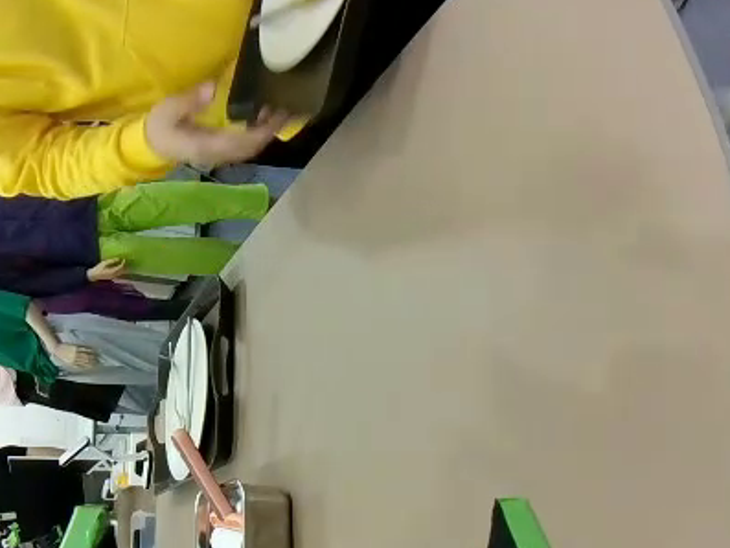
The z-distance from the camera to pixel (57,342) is 91 in.
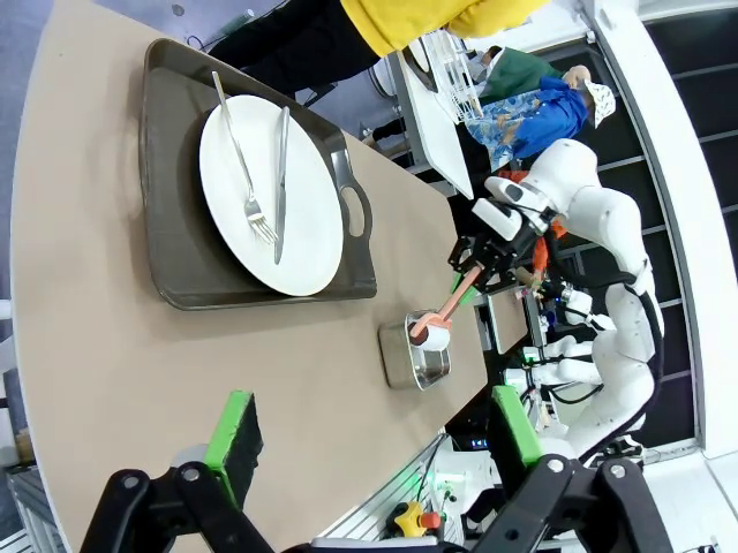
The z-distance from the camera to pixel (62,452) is 9 in.
